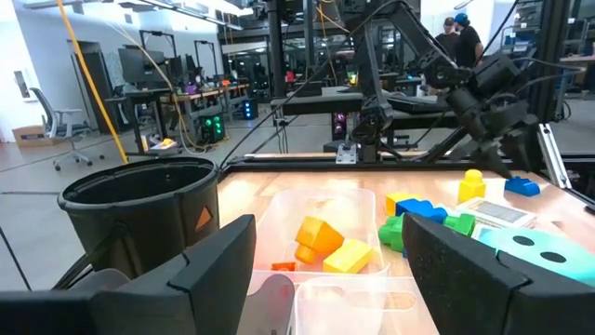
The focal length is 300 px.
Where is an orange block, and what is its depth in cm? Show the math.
Location: (319, 238)
Edges: (307, 262), (327, 223)
Apparent span = √((327 - 307)² + (262 - 223)²) = 44 px
Real span ≈ 5.7 cm
Distance from the camera = focal length × real span / apparent span = 300 × 5.7 / 44 = 38.9 cm
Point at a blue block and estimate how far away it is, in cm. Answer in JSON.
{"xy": [519, 185], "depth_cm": 57.2}
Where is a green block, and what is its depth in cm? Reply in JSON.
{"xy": [466, 219], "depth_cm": 42.3}
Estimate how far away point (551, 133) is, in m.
0.65
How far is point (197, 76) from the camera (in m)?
4.43
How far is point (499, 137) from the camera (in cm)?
58.8
